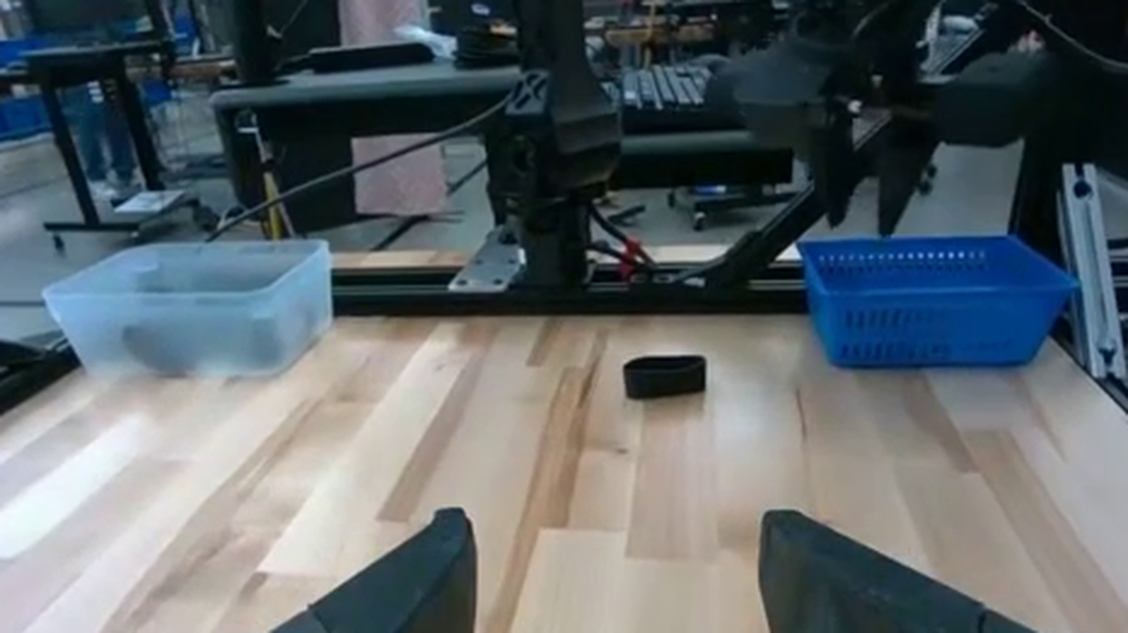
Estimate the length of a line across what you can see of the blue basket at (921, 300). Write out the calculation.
Real size ≈ 14.8 cm
Edge pixels: (810, 302), (1063, 302)
Size in the image = 1063 - 810 = 253 px
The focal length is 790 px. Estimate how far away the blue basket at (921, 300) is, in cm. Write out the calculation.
Depth = focal length * real size / size in the image = 790 * 14.8 / 253 = 46.2 cm
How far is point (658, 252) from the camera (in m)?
0.708
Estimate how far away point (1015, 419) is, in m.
0.444
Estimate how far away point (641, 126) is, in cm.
96.1
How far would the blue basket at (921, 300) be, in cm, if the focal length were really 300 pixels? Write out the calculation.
Depth = focal length * real size / size in the image = 300 * 14.8 / 253 = 17.5 cm
